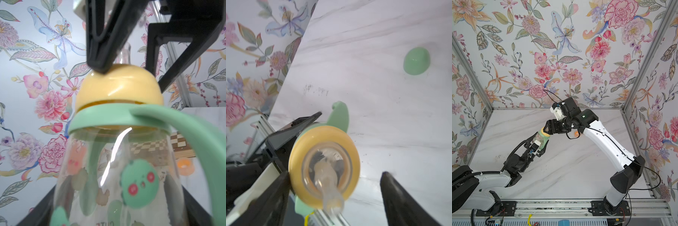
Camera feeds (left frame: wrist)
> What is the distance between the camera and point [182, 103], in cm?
78.6 cm
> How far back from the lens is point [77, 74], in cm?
57.0 cm
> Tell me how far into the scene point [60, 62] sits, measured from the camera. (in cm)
54.5 cm
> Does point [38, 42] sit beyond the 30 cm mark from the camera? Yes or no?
Yes
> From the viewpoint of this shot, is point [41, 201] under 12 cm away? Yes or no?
Yes
